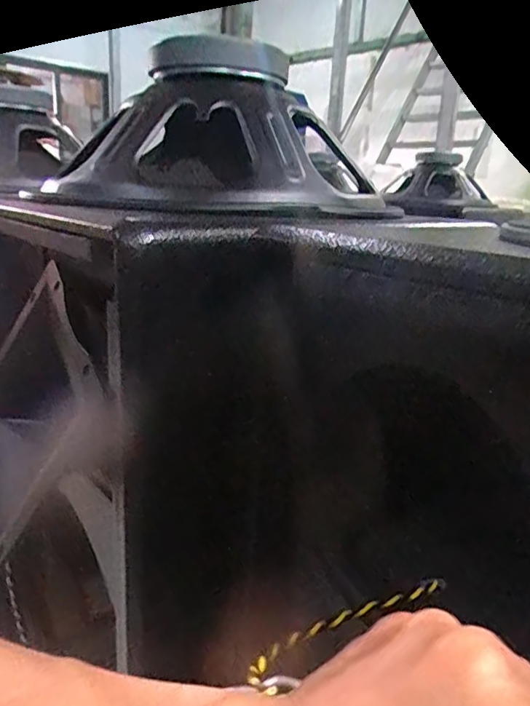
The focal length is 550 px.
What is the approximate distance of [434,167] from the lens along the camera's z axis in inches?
62.87

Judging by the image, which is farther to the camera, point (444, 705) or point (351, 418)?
point (351, 418)

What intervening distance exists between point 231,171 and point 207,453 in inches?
10.96

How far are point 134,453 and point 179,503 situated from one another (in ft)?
0.158

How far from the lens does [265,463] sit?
39.1 cm

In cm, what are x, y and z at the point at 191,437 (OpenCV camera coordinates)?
(-5.0, 5.7, 37.4)

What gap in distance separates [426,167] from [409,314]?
4.621 ft

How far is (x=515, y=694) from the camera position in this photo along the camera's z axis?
0.139 m

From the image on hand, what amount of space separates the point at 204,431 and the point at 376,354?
0.422 ft

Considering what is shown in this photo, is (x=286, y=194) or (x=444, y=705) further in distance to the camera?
(x=286, y=194)

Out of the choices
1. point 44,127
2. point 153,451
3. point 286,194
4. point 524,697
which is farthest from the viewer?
point 44,127

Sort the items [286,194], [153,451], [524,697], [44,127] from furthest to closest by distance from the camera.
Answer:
[44,127] → [286,194] → [153,451] → [524,697]

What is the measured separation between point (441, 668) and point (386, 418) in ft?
0.812

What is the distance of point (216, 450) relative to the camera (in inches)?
15.02

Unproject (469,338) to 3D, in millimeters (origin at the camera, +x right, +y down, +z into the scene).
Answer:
(139, -10, 377)

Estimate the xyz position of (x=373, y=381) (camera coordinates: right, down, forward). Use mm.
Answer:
(75, 20, 387)

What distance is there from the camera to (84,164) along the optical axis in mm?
489

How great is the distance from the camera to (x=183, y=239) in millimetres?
334

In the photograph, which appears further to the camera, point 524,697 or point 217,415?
point 217,415

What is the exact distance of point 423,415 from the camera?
1.277ft

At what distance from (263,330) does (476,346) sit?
0.146 m

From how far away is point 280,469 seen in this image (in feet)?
1.287

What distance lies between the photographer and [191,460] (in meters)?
0.377
